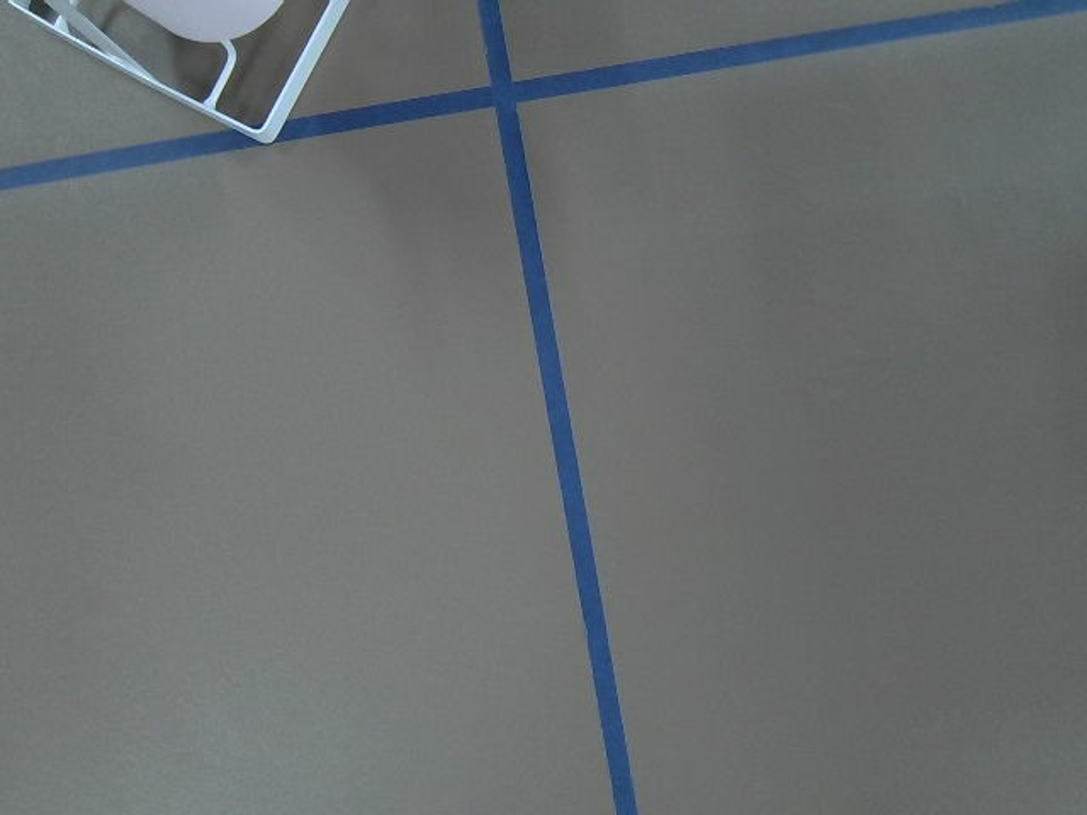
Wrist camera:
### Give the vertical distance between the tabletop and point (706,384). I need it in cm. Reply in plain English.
Its height is 0.0 cm.

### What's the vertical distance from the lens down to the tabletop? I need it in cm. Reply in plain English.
The camera is at 37.1 cm.

